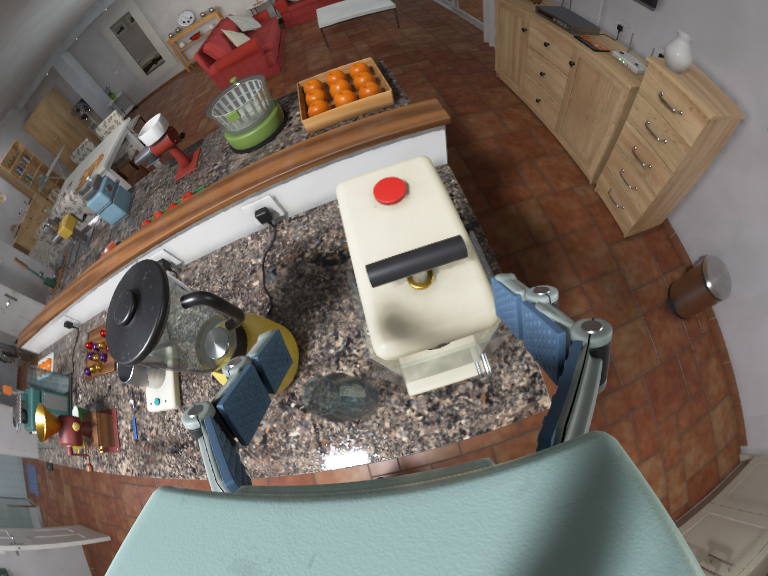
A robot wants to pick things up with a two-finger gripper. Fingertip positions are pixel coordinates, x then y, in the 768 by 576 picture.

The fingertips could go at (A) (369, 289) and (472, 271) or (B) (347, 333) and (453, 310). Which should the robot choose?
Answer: A

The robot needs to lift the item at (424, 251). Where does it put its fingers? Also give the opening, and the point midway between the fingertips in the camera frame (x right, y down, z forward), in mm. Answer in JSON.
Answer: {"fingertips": [[416, 244], [424, 302]], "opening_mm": 56, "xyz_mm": [31, -14, 263]}

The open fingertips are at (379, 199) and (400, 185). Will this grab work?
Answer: No

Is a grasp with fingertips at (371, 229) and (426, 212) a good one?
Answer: No

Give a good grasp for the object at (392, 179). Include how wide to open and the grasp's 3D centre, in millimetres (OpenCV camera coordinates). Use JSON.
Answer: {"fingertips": [[364, 200], [416, 185]], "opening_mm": 57, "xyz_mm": [7, -101, 316]}

